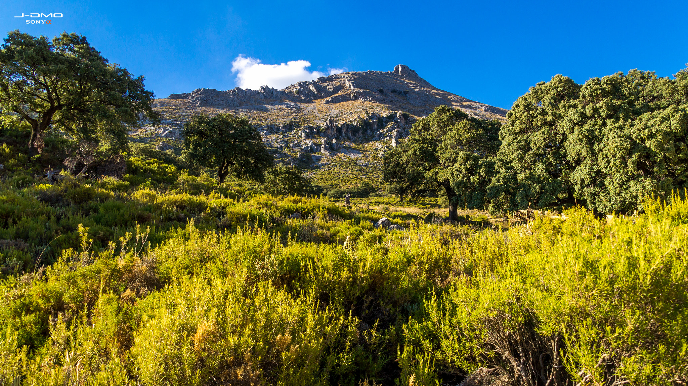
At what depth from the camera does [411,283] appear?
3.57m

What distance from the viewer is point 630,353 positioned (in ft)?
5.52

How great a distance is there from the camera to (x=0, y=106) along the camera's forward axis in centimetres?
1080

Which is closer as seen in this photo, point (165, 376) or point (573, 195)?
point (165, 376)

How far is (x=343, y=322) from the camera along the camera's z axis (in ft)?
8.30

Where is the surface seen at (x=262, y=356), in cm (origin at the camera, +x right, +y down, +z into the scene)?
(-71, 144, 203)

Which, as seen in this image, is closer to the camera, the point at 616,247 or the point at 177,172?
the point at 616,247

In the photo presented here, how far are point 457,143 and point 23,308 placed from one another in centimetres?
2154

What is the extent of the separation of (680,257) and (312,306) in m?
3.29

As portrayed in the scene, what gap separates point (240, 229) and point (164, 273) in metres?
1.71

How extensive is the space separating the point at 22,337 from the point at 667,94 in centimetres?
3676

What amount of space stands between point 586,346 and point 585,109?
17.5m

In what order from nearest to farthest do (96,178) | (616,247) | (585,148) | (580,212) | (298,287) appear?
(616,247) < (298,287) < (580,212) < (96,178) < (585,148)

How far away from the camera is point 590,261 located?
2037 mm

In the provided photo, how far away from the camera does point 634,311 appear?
5.67 feet

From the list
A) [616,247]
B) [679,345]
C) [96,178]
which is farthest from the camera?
[96,178]

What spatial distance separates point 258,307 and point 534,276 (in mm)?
2953

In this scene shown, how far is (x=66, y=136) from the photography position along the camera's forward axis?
15344mm

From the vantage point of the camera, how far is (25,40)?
35.9ft

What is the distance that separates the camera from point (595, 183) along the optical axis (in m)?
12.0

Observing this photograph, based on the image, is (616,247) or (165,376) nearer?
(165,376)

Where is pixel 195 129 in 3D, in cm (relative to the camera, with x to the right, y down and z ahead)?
(-1221, -523, 1906)

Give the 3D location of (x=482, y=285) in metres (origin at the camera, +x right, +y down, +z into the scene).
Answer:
(1.67, 1.10, 2.78)
